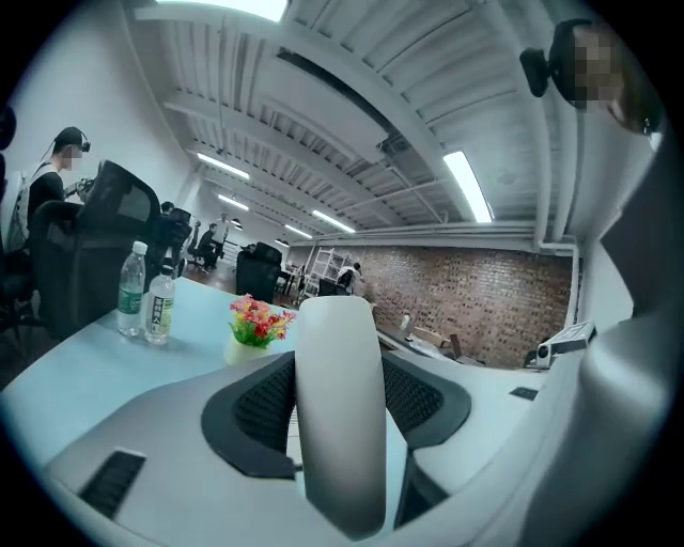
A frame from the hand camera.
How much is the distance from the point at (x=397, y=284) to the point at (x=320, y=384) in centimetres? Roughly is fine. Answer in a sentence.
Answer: They're about 383cm apart.
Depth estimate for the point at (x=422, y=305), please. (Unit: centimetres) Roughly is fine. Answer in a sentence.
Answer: The camera is 303cm from the point at (x=422, y=305).
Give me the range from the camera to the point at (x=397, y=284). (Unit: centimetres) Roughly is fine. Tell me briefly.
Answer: 367cm from the camera.
